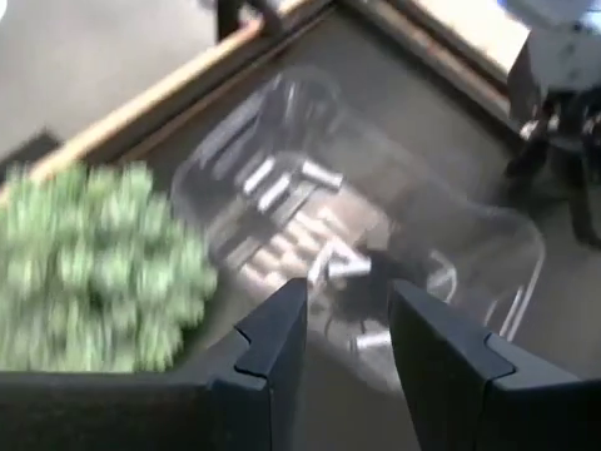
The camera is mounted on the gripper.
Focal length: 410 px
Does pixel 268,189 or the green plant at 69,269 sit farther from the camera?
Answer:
Pixel 268,189.
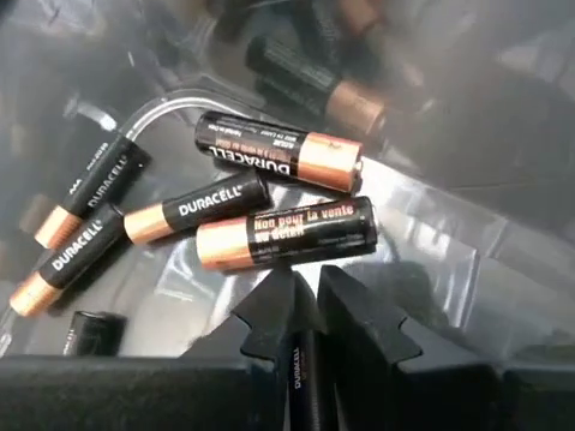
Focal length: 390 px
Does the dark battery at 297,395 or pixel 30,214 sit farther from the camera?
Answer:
Pixel 30,214.
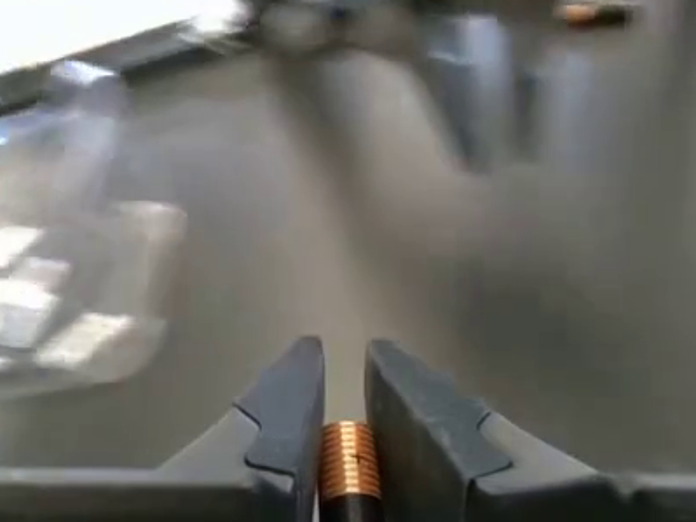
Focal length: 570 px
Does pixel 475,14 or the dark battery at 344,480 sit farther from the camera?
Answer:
Pixel 475,14.
